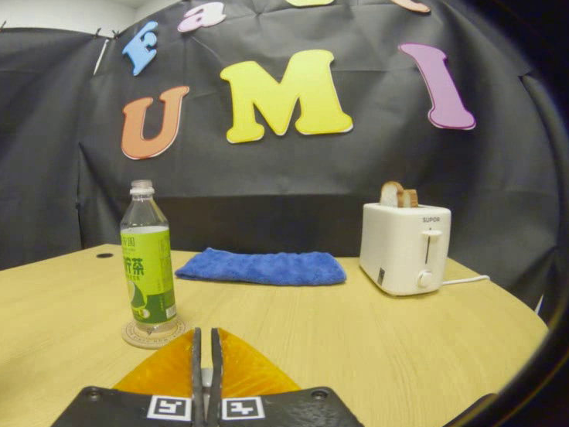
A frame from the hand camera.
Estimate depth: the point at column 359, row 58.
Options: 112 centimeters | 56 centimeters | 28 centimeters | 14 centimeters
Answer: 56 centimeters
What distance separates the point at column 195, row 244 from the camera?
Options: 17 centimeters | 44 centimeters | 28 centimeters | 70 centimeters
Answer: 70 centimeters
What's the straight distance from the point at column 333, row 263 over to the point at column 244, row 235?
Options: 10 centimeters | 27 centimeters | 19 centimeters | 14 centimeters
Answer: 27 centimeters
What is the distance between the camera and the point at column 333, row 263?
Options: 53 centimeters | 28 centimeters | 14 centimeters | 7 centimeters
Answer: 53 centimeters
